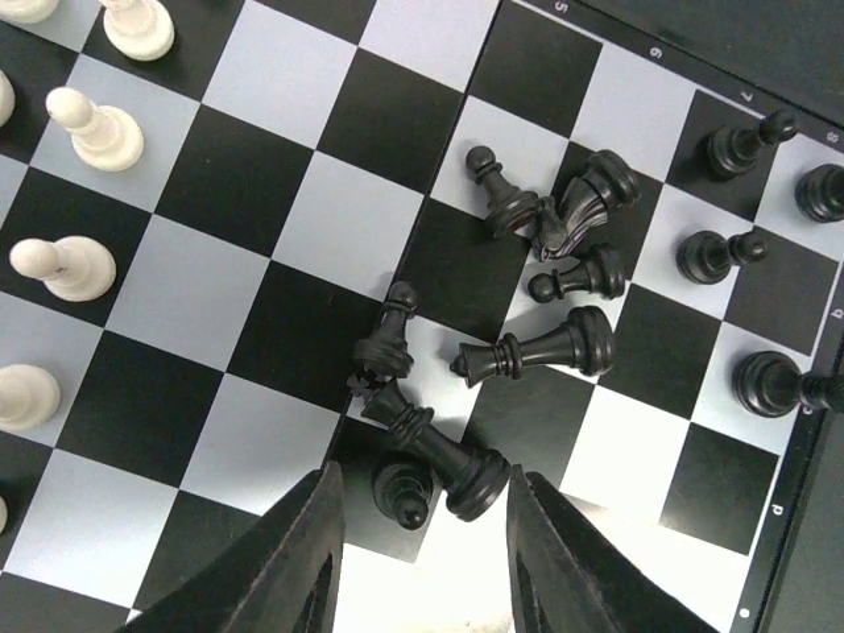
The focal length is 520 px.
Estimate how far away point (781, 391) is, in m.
0.142
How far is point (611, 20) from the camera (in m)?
0.151
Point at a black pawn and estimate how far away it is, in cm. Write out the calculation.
Position in the image: (707, 256)
Endpoints: (677, 257), (764, 257)
Size in the image = 764 - 677 = 87 px
Physical size: about 2.3 cm
Distance from the camera = focal length * physical size / size in the image = 520 * 2.3 / 87 = 13.7 cm
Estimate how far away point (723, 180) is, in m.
0.154
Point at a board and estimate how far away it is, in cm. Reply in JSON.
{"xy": [297, 183], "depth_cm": 13.6}
